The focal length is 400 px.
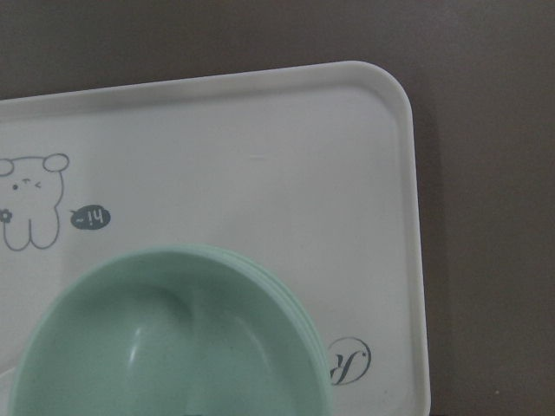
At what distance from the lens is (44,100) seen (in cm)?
26.6

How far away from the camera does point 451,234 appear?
8.92 inches

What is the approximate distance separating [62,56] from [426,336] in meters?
0.290

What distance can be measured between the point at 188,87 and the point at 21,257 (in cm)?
15.9

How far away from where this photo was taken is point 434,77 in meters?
0.231

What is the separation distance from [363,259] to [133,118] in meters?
0.169

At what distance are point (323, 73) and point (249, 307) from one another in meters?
0.142

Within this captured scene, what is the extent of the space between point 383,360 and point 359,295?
0.039 m

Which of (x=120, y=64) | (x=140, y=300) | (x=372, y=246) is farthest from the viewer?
(x=120, y=64)

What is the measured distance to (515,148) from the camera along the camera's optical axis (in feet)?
0.732

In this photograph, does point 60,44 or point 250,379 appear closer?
point 250,379

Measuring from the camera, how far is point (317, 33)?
242mm

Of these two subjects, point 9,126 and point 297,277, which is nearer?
point 297,277

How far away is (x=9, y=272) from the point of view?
0.877 ft

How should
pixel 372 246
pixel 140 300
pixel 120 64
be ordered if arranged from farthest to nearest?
pixel 120 64 > pixel 372 246 > pixel 140 300

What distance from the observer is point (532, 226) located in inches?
8.67

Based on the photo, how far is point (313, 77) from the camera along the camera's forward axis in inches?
9.41

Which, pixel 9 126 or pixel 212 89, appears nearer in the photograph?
pixel 212 89

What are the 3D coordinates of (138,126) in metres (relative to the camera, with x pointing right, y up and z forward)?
(-0.090, 0.051, 0.257)

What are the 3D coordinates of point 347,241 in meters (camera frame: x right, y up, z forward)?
(0.040, -0.020, 0.233)

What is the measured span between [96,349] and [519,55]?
27.7 cm

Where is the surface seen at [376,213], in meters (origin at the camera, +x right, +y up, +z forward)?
(0.057, -0.004, 0.231)

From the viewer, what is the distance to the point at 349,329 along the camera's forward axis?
231 millimetres
